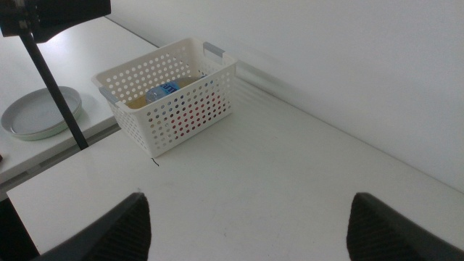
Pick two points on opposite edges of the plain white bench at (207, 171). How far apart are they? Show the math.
True span ≈ 76.2 cm
Opposite edges: (45, 171), (418, 171)
Span in the image = 418 - 45 = 373 px
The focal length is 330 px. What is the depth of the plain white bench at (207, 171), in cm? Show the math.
Depth = focal length * true span / span in the image = 330 * 76.2 / 373 = 67.4 cm
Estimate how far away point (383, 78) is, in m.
0.607
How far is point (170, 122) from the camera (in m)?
0.664
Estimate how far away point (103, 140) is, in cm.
75.5
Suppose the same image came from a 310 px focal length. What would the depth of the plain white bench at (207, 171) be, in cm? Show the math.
Depth = focal length * true span / span in the image = 310 * 76.2 / 373 = 63.3 cm
